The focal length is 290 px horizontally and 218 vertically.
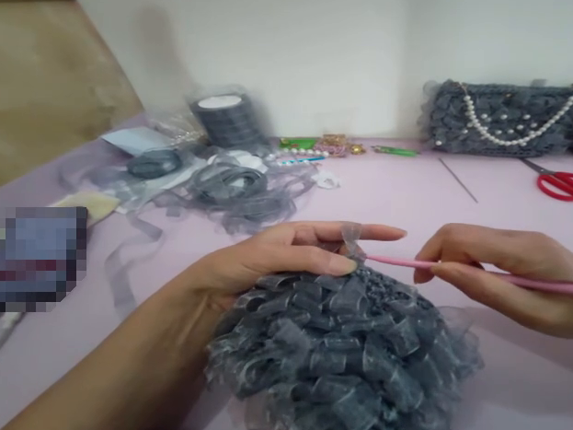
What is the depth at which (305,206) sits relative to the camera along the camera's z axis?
412mm

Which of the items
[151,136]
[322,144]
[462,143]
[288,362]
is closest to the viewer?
[288,362]

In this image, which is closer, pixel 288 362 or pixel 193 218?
pixel 288 362

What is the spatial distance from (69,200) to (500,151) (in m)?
0.67

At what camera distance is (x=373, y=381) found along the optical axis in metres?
0.13

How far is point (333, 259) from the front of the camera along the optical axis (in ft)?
0.60

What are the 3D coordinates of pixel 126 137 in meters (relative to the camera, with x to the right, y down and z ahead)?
(-0.281, -0.187, 0.583)

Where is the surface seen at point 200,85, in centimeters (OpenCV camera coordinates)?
(-14.0, -29.1, 51.3)

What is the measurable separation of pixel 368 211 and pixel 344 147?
19.6 centimetres

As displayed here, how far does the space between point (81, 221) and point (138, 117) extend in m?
0.30

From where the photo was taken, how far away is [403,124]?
18.33 inches

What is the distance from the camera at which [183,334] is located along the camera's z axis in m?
0.20

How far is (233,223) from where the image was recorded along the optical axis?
38.8cm

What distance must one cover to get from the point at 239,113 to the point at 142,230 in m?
0.28

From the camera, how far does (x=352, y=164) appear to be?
0.48m

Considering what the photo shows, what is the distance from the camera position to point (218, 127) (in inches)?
19.88

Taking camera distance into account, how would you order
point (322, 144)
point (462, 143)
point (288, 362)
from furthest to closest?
point (322, 144) → point (462, 143) → point (288, 362)

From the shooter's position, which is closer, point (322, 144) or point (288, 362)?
point (288, 362)

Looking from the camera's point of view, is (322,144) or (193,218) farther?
(322,144)

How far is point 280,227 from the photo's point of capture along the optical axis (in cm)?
21.7

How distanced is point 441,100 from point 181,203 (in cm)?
44.3

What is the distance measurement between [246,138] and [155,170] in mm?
164

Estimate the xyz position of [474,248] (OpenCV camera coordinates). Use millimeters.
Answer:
(99, 24, 136)
